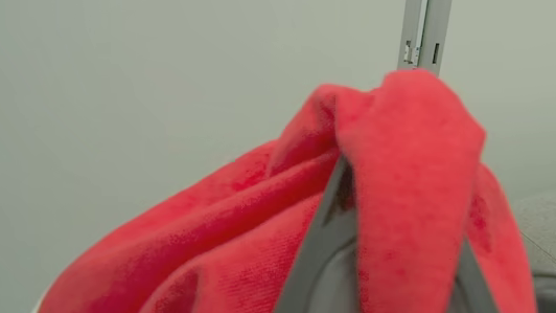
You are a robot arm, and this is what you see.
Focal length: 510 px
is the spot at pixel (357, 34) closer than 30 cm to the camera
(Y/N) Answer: N
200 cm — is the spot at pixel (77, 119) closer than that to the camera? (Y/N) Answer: Y
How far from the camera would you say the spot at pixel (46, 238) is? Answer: From the lens, the spot at pixel (46, 238) is about 73.8 cm away.
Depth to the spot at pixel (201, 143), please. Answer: The distance between the lens and the spot at pixel (201, 143) is 74.8 cm.
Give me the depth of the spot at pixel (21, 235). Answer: In this image, the depth of the spot at pixel (21, 235) is roughly 72.7 cm.
